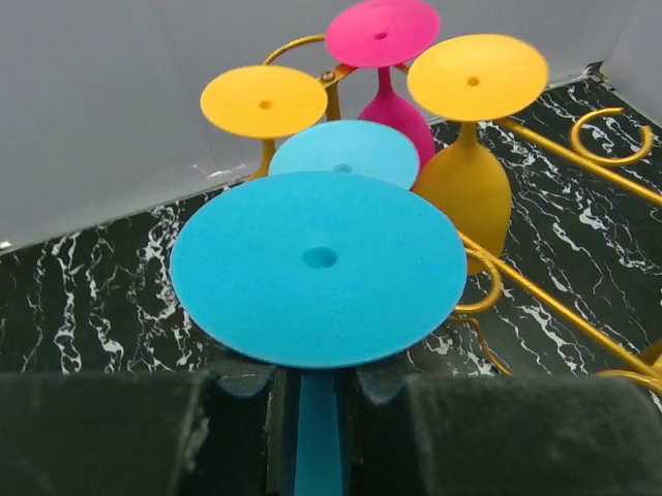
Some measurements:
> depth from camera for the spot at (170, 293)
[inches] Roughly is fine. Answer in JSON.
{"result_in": 22}
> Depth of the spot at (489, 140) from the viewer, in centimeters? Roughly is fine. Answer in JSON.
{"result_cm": 69}
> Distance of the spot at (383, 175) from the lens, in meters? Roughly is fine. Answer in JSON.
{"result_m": 0.20}
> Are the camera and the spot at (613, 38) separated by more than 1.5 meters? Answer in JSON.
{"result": false}
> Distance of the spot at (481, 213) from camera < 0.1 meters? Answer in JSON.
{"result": false}
